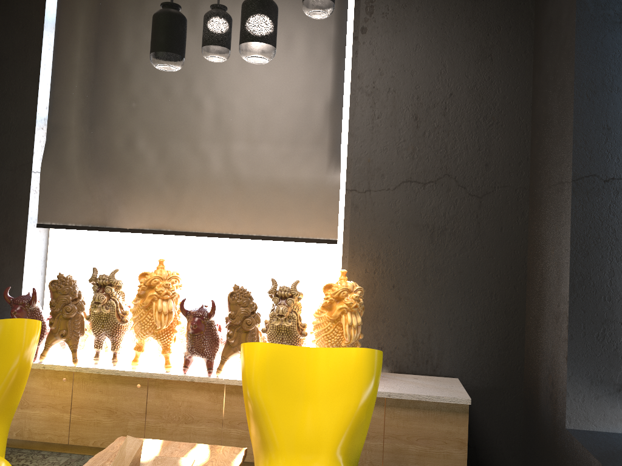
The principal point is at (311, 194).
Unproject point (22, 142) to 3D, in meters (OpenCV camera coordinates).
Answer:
(-2.11, -0.38, 3.93)

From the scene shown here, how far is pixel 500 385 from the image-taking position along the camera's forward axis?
10.8 ft

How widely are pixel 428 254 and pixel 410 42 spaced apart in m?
1.37

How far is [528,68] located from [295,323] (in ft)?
7.06

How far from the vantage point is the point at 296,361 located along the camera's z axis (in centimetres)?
240

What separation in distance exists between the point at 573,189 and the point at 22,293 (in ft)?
12.0

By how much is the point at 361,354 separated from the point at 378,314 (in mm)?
1062

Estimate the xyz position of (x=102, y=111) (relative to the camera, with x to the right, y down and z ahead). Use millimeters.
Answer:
(-1498, -597, 3868)

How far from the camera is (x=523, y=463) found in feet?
10.6

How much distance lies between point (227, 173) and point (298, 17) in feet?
3.98

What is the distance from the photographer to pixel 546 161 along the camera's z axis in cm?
306

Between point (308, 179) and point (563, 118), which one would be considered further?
point (308, 179)

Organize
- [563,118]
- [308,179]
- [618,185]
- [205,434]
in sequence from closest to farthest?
1. [618,185]
2. [563,118]
3. [205,434]
4. [308,179]

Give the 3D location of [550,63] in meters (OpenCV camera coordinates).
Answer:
(1.37, -0.75, 3.08)

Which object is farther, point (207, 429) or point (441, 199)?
point (441, 199)

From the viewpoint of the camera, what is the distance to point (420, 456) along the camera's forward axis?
2944 millimetres

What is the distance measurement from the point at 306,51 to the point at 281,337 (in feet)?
6.45

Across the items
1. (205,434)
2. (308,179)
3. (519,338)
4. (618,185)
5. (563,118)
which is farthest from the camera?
(308,179)

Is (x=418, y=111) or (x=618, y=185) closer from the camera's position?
(x=618, y=185)

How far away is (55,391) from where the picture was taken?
3.16 m

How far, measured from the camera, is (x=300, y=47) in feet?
12.4

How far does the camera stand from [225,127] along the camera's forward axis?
12.5 feet

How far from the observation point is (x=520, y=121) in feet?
11.1
